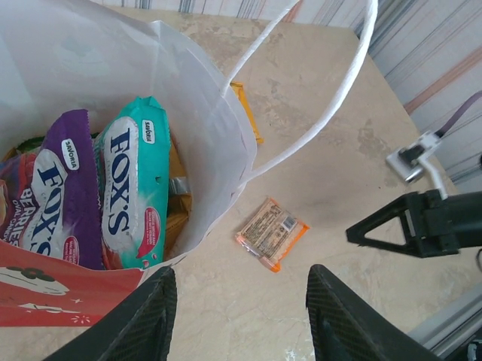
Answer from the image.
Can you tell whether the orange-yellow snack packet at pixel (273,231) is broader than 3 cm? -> yes
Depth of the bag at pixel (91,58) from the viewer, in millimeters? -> 228 mm or so.
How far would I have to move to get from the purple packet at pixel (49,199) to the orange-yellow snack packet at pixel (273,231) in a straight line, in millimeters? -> The distance is about 296 mm.
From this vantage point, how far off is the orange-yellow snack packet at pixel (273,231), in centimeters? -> Maybe 43.2 cm.
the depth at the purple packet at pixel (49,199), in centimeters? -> It's 21.8 cm away.
